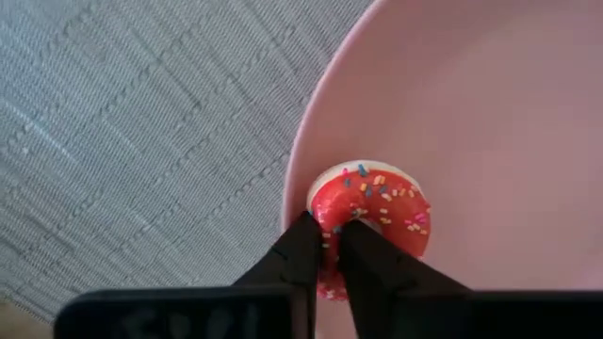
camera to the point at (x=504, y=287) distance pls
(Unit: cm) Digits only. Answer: 15.7
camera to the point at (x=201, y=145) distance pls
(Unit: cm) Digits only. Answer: 12.2
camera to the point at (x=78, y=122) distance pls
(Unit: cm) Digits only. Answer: 11.5
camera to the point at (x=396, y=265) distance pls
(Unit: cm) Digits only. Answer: 6.8
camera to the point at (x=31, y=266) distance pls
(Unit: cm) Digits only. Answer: 13.5
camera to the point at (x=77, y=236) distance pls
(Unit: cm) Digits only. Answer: 13.2
